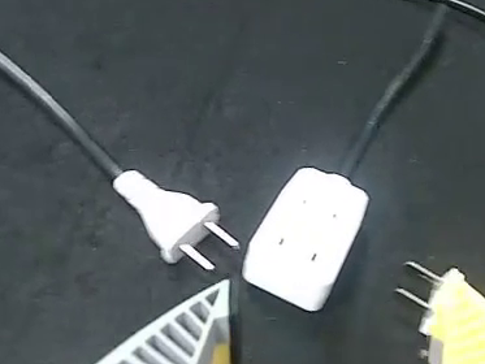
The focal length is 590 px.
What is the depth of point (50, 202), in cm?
22.0
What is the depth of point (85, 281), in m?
0.204
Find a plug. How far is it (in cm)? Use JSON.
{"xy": [178, 220], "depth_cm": 20.9}
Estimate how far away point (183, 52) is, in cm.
27.3
